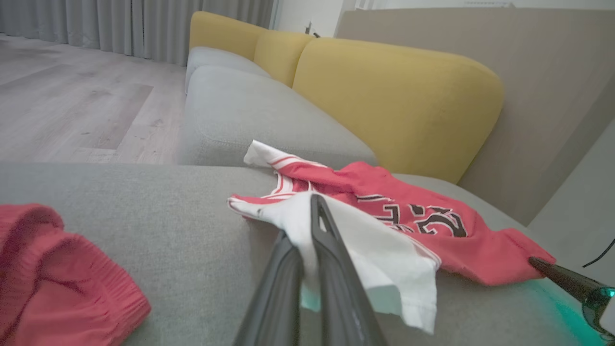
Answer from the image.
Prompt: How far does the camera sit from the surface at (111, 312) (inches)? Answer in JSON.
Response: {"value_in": 4.8}

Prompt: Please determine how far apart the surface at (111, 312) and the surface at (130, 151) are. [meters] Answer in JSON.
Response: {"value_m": 1.068}

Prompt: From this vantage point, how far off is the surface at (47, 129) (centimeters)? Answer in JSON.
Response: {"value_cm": 93.0}

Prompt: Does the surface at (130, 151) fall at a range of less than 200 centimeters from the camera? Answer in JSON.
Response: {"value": true}

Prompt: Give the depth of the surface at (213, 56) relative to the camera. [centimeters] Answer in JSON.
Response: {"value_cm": 169.2}

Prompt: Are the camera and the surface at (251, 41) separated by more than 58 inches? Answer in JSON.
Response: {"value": true}

